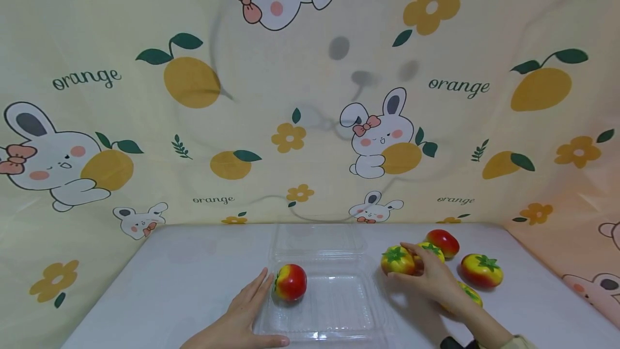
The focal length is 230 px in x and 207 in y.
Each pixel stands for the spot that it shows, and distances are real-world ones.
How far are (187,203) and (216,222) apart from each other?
114mm

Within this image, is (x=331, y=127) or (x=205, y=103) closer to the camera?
(x=205, y=103)

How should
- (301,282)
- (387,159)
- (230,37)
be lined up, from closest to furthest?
(230,37) < (301,282) < (387,159)

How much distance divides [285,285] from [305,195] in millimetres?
242

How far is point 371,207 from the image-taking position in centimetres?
64.2

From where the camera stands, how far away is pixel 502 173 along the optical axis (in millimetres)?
542

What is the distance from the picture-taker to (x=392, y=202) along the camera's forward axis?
24.32 inches

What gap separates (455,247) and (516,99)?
1.211ft

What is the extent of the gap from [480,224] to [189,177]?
0.803m

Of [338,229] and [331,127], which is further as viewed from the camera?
[338,229]

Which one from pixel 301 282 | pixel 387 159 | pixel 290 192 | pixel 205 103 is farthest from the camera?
pixel 290 192

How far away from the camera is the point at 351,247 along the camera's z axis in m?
0.584

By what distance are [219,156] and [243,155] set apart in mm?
51

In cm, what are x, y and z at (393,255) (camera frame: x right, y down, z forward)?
(17.7, 17.8, 45.9)

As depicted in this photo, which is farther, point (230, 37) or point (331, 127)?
point (331, 127)

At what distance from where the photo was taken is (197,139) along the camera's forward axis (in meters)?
0.450

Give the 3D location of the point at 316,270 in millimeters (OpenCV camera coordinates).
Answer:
(27, 241, 525)

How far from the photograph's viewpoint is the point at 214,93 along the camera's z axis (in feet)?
1.295

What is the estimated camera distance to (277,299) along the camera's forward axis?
462 millimetres

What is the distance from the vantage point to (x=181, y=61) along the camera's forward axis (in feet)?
1.172

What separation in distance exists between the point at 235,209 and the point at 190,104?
32.3 centimetres

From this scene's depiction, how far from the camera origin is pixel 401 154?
1.645 feet

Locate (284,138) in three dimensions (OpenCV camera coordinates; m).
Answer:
(-0.041, -0.080, 0.465)
